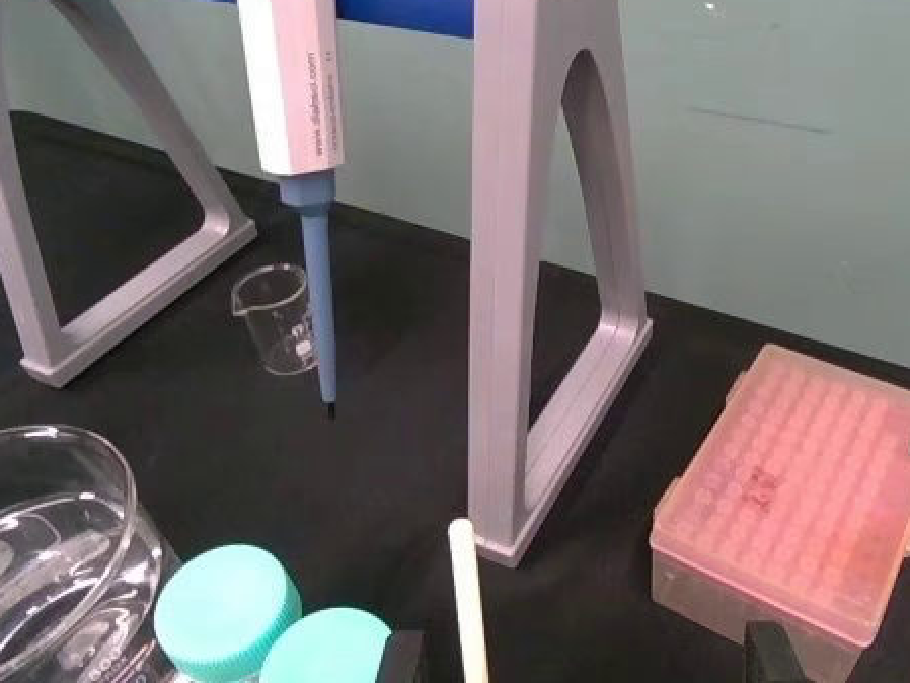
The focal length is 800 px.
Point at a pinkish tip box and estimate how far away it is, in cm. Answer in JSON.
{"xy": [795, 515], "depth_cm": 29.6}
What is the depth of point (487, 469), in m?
0.32
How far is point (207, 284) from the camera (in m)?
0.50
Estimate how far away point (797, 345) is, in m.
0.43
